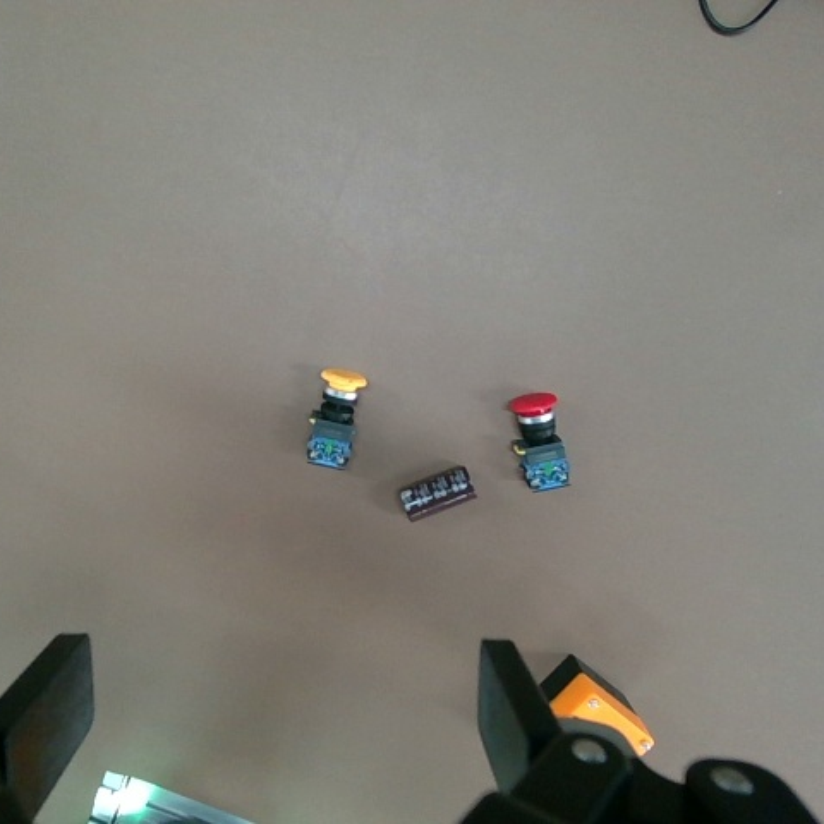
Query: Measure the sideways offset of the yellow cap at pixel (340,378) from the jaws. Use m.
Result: 0.019m right
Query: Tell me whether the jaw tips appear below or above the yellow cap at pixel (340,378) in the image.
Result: below
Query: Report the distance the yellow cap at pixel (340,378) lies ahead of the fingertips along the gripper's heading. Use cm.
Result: 39.0cm
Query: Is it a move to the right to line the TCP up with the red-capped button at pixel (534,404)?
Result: yep
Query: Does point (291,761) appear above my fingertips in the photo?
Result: nope
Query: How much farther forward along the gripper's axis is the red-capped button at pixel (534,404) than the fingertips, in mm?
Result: 385mm
